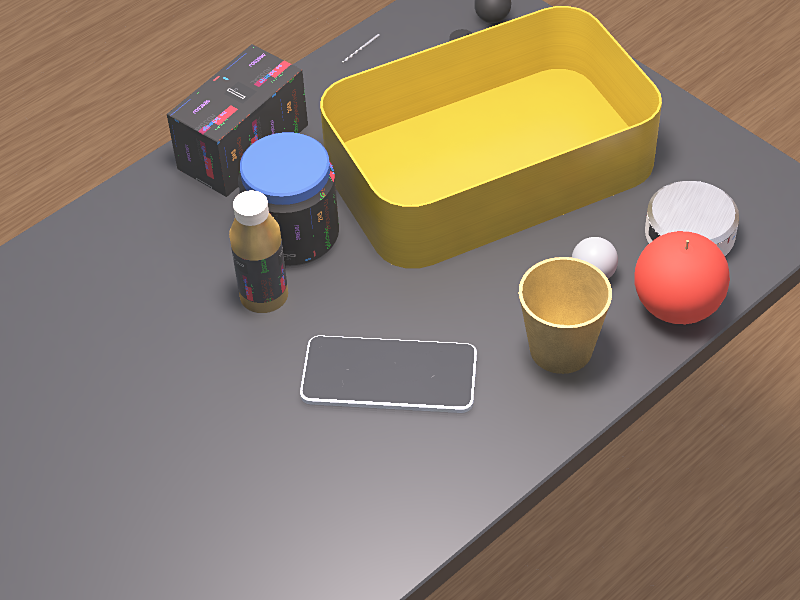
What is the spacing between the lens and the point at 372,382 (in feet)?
4.594

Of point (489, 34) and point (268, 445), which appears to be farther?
point (489, 34)

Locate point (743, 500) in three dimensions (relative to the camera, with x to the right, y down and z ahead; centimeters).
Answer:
(47.7, 27.9, 220.6)

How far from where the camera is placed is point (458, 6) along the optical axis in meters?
1.737

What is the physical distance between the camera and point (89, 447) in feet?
4.511

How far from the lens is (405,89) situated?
1589mm

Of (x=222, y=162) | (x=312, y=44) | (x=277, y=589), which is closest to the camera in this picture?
(x=277, y=589)

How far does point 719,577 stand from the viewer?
2.130 m

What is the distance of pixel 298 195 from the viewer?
4.694ft

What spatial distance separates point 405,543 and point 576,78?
58.2cm

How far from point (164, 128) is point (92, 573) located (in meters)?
1.525

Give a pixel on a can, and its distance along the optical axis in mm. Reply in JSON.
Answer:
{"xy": [693, 213], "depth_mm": 1481}

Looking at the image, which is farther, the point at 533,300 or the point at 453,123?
the point at 453,123

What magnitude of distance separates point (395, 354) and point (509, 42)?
1.248 feet

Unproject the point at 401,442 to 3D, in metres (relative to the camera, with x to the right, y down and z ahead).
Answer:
(0.001, 0.123, 1.368)

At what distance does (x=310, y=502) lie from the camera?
1332 millimetres

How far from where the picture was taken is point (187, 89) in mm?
2783

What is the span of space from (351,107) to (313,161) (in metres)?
0.140

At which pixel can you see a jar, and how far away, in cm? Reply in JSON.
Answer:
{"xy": [295, 192], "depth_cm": 142.8}
